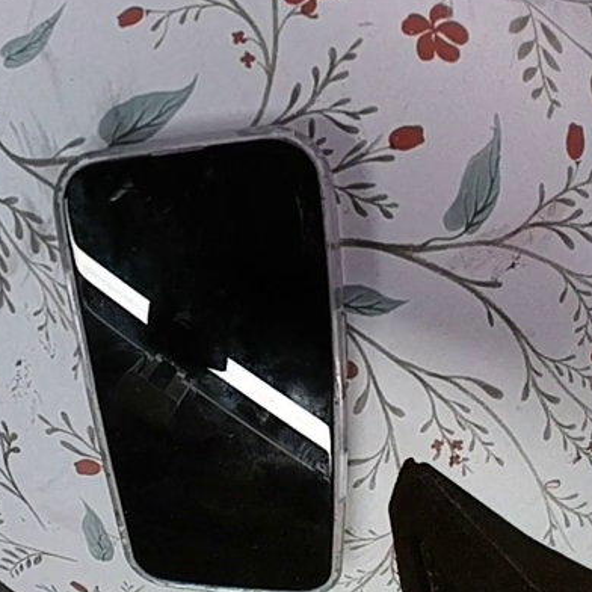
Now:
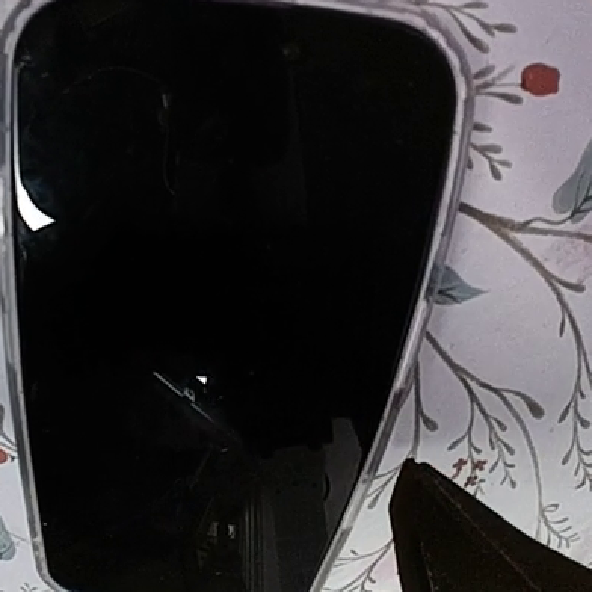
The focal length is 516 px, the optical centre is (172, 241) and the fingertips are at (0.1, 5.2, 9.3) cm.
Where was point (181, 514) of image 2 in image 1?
[216, 491]
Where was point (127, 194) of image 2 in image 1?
[138, 275]
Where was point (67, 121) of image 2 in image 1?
[98, 237]
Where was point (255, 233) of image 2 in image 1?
[213, 286]
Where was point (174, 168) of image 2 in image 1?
[159, 256]
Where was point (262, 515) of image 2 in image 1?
[275, 490]
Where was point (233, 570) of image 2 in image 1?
[268, 543]
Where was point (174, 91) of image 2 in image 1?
[152, 212]
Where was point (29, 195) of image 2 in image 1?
[86, 284]
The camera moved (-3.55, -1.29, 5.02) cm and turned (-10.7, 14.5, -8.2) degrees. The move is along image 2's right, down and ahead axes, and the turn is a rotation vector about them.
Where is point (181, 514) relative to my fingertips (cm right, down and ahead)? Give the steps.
In image 1: (216, 491)
Lens distortion: large, but it mostly cancels out here
Corrected for the turn = (216, 491) rotated by (10.7, -14.5, 8.2) degrees = (58, 378)
Disparity in y = 378 - 514 = -136 px
Pixels from centre = 378 - 241 = 137 px
Depth = (focal length * move down - pixels from centre * move ahead) / disparity = (516 * (-1.29) - 137 * 5.02) / (-136) = (-665.64 - 687.74) / (-136) = -1353.38 / (-136) = 10.0 cm
Right of the camera ~ 0.2 cm
Down from the camera ~ 5.8 cm
From the fingertips = (right, down, depth) - fingertips = (0.2, 5.8, 10.0) - (0.1, 5.2, 9.3) = (0.1, 0.6, 0.7) cm
Would the fingertips close on that exact spot? yes
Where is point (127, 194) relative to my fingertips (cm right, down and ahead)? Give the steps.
In image 1: (138, 275)
Lens distortion: small
Corrected for the turn = (138, 275) rotated by (10.7, -14.5, 8.2) degrees = (3, 162)
Disparity in x = 3 - 127 = -124 px
Pixels from centre = 3 - 172 = -169 px
Depth = (focal length * move right - pixels from centre * move ahead) / disparity = (516 * (-3.55) - (-169) * 5.02) / (-124) = (-1831.8 - (-848.38)) / (-124) = -983.42 / (-124) = 7.9 cm
Right of the camera = (x - centre x) * depth / focal length = (127 - 172) * 7.9 / 516 = -0.7 cm
Down from the camera = (y - centre y) * depth / focal length = (194 - 241) * 7.9 / 516 = -0.7 cm
From the fingertips = (right, down, depth) - fingertips = (-0.7, -0.7, 7.9) - (0.1, 5.2, 9.3) = (-0.8, -5.9, -1.4) cm
Would the fingertips close on that exact spot? no
